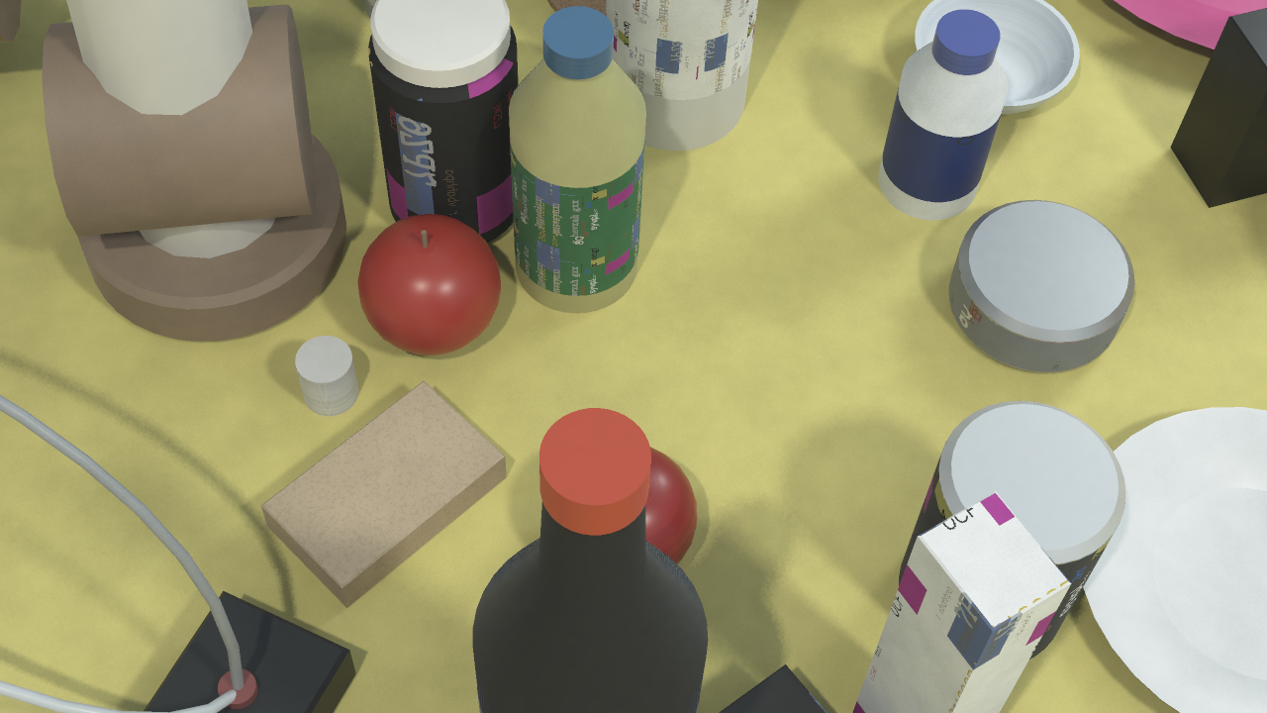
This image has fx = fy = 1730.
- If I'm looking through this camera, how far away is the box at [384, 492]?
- 77.1 cm
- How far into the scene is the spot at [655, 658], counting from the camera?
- 52.8 cm
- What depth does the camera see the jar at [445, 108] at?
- 77.6 cm
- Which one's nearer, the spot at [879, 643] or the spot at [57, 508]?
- The spot at [879, 643]
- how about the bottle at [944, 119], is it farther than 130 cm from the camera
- Nope
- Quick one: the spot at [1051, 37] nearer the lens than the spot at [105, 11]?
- Nope
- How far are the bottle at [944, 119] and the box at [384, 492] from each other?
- 31.7 cm
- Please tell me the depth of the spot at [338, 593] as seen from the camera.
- 75.7 cm
